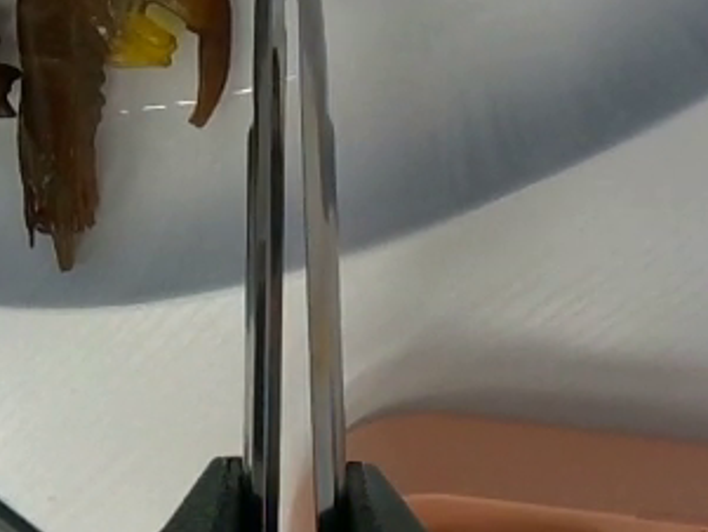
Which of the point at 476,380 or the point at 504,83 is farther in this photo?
the point at 476,380

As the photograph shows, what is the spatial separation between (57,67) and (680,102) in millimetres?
127

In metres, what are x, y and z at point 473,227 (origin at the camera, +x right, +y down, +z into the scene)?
(0.030, -0.009, 0.234)

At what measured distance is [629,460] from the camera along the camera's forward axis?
0.243m

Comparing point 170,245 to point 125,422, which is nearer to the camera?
point 170,245

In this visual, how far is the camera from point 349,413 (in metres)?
0.256

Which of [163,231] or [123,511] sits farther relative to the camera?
[123,511]

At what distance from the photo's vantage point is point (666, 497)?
0.753 feet

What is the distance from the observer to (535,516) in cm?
26.7

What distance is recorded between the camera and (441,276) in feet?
0.787

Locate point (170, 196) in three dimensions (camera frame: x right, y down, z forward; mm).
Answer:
(-42, -16, 210)

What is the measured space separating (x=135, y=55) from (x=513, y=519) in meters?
0.166

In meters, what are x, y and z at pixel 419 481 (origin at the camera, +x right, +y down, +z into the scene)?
(0.016, 0.053, 0.222)

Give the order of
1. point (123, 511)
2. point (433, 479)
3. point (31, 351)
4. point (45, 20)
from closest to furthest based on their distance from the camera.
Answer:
point (45, 20)
point (433, 479)
point (31, 351)
point (123, 511)

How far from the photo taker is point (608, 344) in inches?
9.79

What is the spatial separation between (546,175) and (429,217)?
0.025 m

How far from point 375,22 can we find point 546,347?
98mm

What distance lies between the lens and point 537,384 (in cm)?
25.3

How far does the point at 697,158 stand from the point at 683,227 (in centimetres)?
1.7

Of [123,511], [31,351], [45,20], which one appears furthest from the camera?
[123,511]

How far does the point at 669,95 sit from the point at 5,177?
142 millimetres

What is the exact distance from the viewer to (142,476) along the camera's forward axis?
0.872ft

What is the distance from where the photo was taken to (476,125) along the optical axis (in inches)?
7.96
